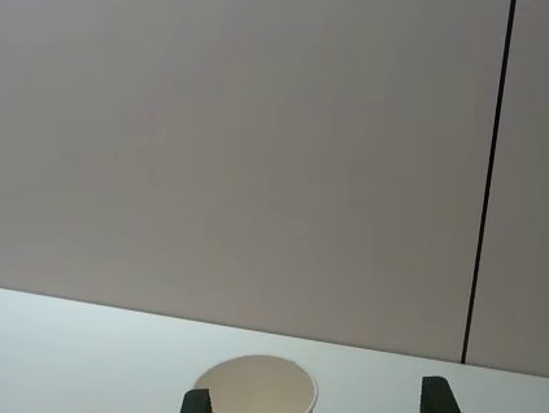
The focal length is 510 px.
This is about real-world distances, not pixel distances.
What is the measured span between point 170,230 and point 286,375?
0.988 ft

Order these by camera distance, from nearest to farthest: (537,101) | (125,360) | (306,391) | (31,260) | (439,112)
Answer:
(306,391), (537,101), (439,112), (125,360), (31,260)

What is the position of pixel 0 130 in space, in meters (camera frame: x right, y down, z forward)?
(-0.339, -0.093, 0.660)

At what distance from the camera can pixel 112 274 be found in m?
0.685

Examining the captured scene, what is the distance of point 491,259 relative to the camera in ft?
1.643

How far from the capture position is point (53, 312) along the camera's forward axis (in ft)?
2.236

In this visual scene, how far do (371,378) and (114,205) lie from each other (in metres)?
0.370

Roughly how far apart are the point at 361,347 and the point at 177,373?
0.700ft

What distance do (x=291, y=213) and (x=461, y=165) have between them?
0.185 metres

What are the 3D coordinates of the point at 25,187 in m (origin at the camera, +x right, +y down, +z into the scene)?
(-0.321, -0.023, 0.681)

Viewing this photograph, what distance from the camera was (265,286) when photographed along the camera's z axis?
1.997ft

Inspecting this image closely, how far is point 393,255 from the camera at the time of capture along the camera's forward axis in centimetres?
53.7

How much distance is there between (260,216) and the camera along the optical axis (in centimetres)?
57.9

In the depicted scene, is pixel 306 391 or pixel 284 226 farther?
pixel 284 226

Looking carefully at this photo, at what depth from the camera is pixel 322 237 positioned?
56.0 cm

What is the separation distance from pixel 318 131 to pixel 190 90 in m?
0.145

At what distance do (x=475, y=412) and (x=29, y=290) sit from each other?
2.038 ft

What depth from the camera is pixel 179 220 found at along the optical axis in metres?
0.618

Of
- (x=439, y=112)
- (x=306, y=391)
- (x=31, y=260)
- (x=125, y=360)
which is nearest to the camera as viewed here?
(x=306, y=391)

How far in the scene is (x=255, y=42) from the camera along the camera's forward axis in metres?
0.515

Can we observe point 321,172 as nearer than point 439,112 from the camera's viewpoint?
No

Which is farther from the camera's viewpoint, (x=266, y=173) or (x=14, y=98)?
(x=14, y=98)

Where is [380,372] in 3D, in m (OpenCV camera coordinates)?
(0.117, 0.182, 0.543)
